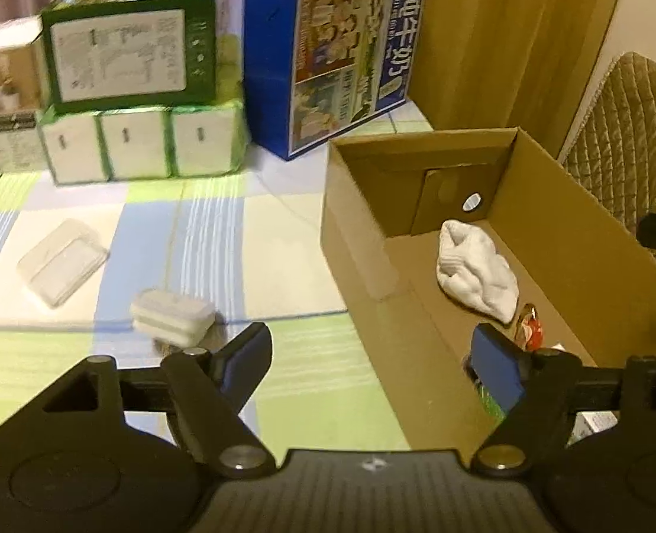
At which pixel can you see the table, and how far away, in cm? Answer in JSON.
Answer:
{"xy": [279, 233], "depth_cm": 47.3}

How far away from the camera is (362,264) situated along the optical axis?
340 millimetres

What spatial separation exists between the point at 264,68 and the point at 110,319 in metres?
0.335

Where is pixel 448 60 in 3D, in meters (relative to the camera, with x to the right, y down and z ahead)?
(0.212, -0.370, 0.718)

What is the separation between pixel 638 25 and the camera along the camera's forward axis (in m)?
0.636

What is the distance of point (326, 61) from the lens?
0.504 m

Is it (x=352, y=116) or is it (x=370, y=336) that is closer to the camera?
(x=370, y=336)

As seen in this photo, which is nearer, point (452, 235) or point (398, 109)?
point (452, 235)

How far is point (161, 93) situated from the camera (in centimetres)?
44.1

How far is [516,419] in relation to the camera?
7.1cm

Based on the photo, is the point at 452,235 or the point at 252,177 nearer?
the point at 452,235

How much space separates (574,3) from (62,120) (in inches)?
35.51

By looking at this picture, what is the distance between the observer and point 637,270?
0.309 m

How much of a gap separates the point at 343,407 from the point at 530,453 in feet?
0.966

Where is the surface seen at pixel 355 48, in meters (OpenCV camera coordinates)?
(0.032, -0.283, 0.528)

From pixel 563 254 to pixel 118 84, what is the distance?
50.5cm

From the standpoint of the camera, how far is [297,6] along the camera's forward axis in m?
0.415

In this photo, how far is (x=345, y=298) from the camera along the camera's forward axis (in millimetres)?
410
